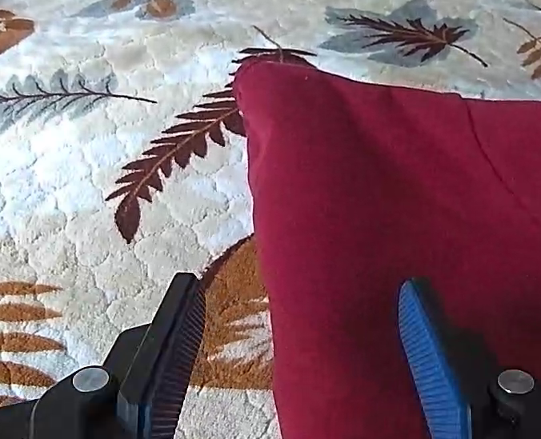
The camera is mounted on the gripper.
- closer to camera (the point at 524,253 vs the point at 253,314): point at 524,253
- depth of the point at 418,99 (inches): 10.7
- the point at 529,253 depth value (inches): 7.9
- depth of the point at 66,312 (inches): 9.3
- estimated 3D distance, the point at 529,253 to the point at 219,428 (inches): 6.2
